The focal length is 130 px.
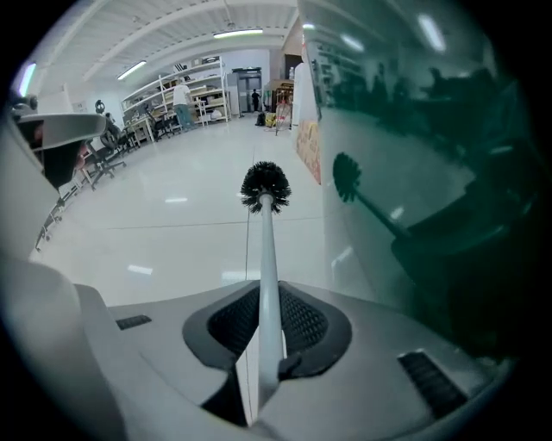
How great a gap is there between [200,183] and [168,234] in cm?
39.1

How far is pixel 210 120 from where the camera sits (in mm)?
3242

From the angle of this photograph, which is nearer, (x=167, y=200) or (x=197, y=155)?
(x=167, y=200)

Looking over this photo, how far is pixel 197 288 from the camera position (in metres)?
0.31

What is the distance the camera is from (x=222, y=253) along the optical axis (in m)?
0.40

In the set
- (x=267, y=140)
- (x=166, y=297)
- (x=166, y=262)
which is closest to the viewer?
(x=166, y=297)

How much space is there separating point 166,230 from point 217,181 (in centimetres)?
40.0

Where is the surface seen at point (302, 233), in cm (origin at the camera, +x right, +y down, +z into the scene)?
(10.3, 7.0, 45.4)

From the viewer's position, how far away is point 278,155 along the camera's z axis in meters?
1.04

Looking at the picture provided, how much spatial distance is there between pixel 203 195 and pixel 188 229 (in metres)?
0.23

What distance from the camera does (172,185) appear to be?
71.1 cm

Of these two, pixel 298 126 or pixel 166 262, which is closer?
pixel 166 262

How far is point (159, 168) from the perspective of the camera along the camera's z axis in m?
0.98

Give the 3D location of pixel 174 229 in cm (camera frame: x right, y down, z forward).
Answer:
(-40.3, 6.3, 45.8)

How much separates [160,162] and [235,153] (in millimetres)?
891

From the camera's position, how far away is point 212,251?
399mm

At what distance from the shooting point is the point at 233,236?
44.7 centimetres

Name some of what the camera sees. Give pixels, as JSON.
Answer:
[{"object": "brush", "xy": [265, 188]}]
